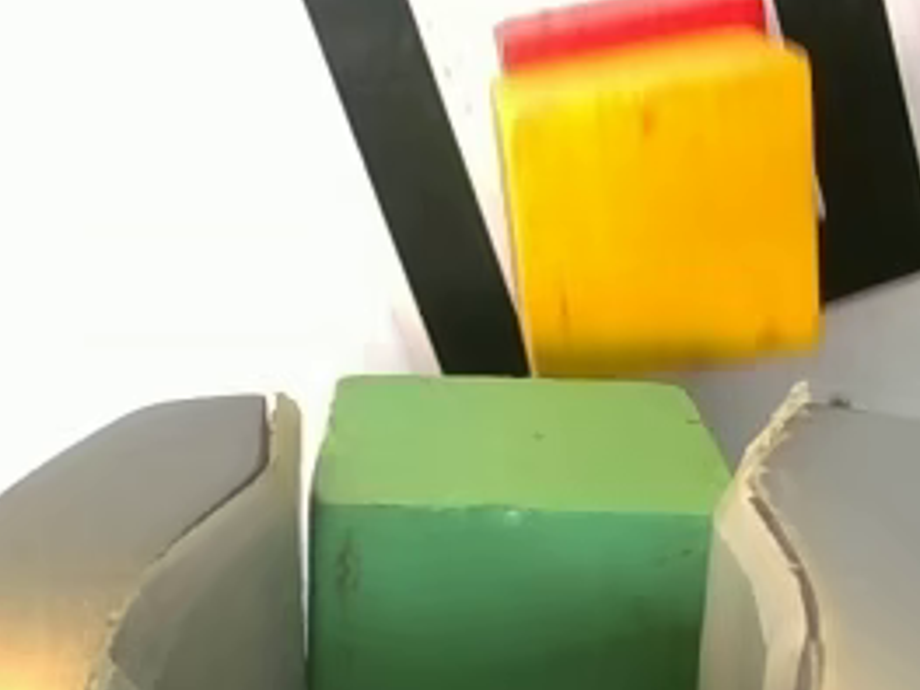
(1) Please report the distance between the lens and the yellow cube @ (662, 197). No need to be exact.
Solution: 18 cm
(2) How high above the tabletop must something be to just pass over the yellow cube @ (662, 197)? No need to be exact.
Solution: 8 cm
